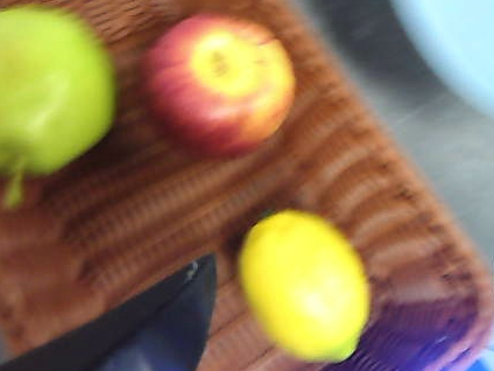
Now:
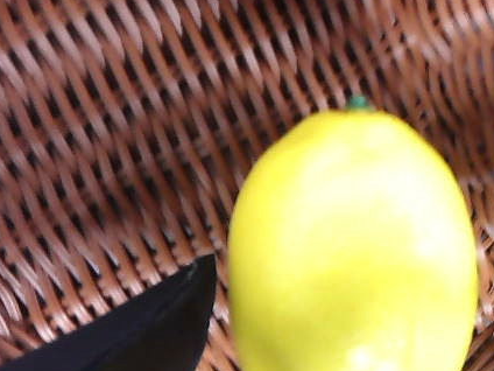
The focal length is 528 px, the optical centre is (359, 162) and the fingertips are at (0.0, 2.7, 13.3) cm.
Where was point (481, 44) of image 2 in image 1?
[335, 177]
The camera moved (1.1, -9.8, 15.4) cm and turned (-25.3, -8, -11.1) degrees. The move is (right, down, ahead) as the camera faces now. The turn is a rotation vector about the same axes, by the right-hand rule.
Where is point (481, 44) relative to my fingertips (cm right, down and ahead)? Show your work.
Same point in image 1: (335, 177)
Lens distortion: small
Corrected for the turn = (335, 177) rotated by (25.3, 8, 11.1) degrees = (433, -67)
Shift in y = -67 - 44 = -111 px
Pixels from centre = -67 - 162 = -229 px
Depth = (focal length × move down - pixels from centre × move ahead) / shift = (528 × (-9.8) - (-229) × 15.4) / (-111) = (-5174.4 - (-3526.6)) / (-111) = -1647.8 / (-111) = 14.8 cm
Right of the camera = (x - centre x) × depth / focal length = (481 - 359) × 14.8 / 528 = 3.4 cm
Down from the camera = (y - centre y) × depth / focal length = (44 - 162) × 14.8 / 528 = -3.3 cm
From the fingertips = (right, down, depth) - fingertips = (3.4, -3.3, 14.8) - (0.0, 2.7, 13.3) = (3.4, -6.0, 1.5) cm
If I closed now, would that point be between the fingertips? no
